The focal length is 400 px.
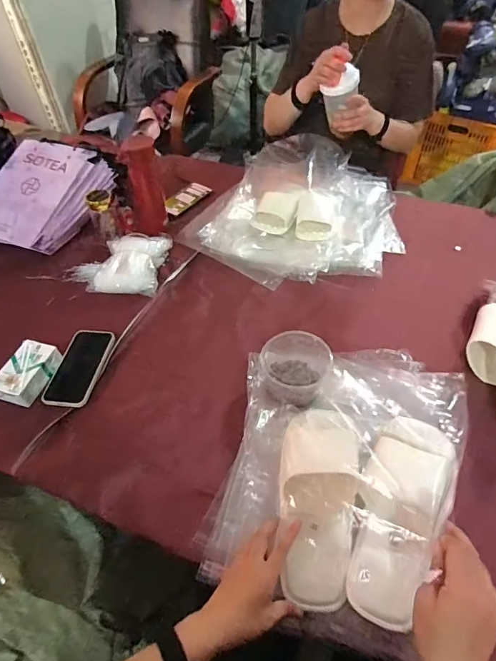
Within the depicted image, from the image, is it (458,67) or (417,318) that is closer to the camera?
(417,318)

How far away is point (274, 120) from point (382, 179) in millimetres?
372

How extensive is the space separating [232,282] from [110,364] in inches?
12.09

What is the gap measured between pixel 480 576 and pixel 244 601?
9.85 inches

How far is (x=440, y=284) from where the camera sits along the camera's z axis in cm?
83.1

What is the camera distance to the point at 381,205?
992mm

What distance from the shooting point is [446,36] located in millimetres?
1733

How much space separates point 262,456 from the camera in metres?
0.60

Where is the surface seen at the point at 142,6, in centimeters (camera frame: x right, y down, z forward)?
(-42.8, -131.5, 164.9)

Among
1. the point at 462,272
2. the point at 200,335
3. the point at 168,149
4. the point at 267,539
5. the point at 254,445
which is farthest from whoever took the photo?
the point at 168,149

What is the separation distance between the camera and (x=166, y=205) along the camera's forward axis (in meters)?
0.99

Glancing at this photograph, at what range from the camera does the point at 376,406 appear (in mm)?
648

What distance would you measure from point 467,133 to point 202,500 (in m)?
1.99

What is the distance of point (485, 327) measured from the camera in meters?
0.65

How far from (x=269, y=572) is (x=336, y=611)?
0.09 meters

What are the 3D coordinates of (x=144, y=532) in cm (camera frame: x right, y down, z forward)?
(-14.3, 27.9, 54.4)

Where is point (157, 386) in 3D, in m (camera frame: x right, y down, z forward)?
(-0.155, 0.096, 0.682)

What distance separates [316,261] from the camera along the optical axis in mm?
851

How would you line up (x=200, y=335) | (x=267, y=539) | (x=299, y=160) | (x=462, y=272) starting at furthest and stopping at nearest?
(x=299, y=160) > (x=462, y=272) > (x=200, y=335) > (x=267, y=539)

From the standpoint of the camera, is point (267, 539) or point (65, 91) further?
point (65, 91)

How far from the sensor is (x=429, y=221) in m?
0.97

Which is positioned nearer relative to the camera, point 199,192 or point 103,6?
point 199,192

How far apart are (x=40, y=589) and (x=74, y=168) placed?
827 mm
